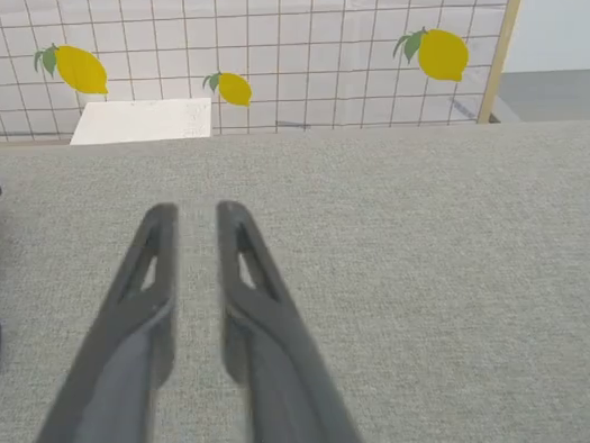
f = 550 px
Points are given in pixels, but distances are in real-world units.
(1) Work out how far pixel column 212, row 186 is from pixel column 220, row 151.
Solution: Roughly 4.8cm in a straight line.
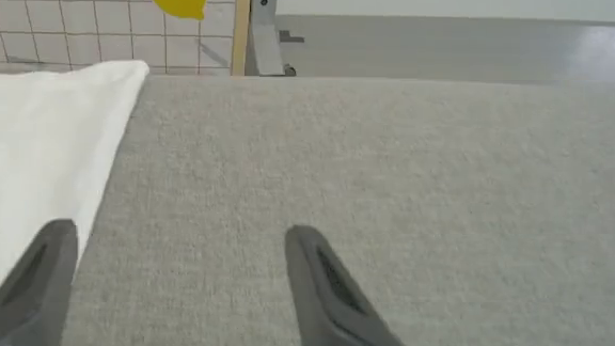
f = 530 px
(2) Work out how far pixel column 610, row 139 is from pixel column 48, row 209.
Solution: Roughly 24.4cm in a straight line.
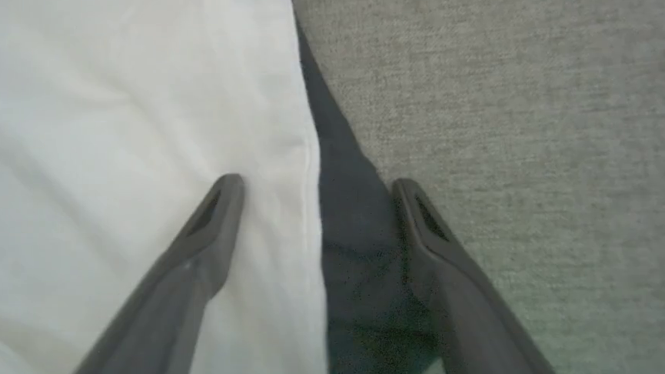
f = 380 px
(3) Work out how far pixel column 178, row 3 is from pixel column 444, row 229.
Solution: Roughly 10.9cm in a straight line.
